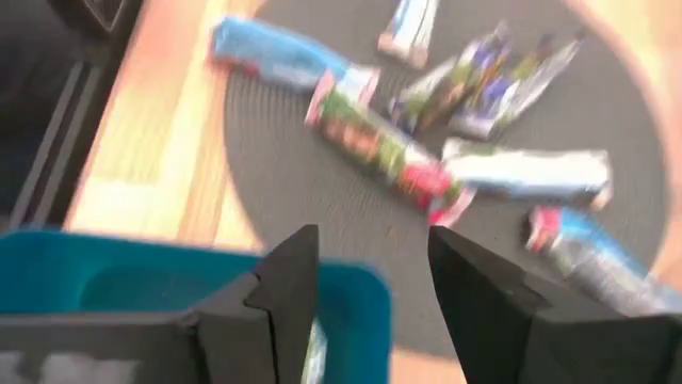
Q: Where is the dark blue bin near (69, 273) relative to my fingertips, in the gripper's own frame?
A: left by 16.8 cm / down by 5.9 cm / forward by 7.3 cm
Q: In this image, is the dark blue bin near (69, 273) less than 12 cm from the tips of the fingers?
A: no
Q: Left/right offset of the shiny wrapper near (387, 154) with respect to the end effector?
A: right by 2.1 cm
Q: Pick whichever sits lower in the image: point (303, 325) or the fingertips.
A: point (303, 325)
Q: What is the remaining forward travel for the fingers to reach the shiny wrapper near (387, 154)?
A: about 13.3 cm
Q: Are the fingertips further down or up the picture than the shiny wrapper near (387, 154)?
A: down
